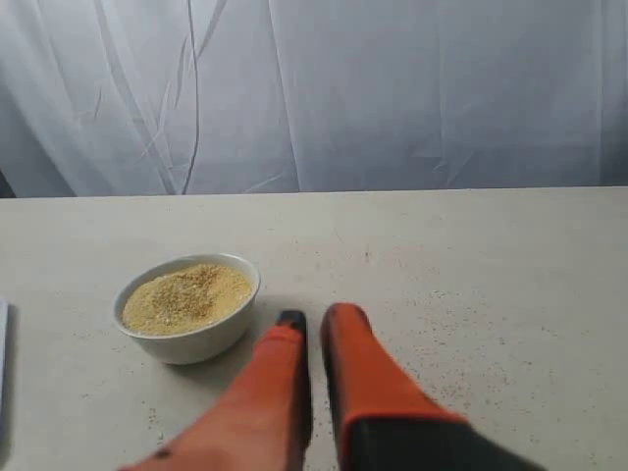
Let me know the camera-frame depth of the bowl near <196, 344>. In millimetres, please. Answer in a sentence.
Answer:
Measured from the camera, the bowl near <196, 344> is 377 mm away.
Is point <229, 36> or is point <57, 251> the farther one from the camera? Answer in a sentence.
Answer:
Looking at point <229, 36> and point <57, 251>, the one further back is point <229, 36>.
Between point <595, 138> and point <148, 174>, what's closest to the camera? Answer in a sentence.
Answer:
Of the two, point <595, 138> and point <148, 174>, the one nearest the camera is point <595, 138>.
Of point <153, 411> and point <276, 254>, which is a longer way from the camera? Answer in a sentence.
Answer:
Comparing how far point <153, 411> and point <276, 254> are from the camera, the farther is point <276, 254>.
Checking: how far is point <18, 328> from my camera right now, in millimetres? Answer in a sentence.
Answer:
Seen from the camera, point <18, 328> lies at a depth of 498 mm.
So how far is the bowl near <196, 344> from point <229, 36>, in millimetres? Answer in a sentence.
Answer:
The distance separating the bowl near <196, 344> and point <229, 36> is roughly 545 mm.
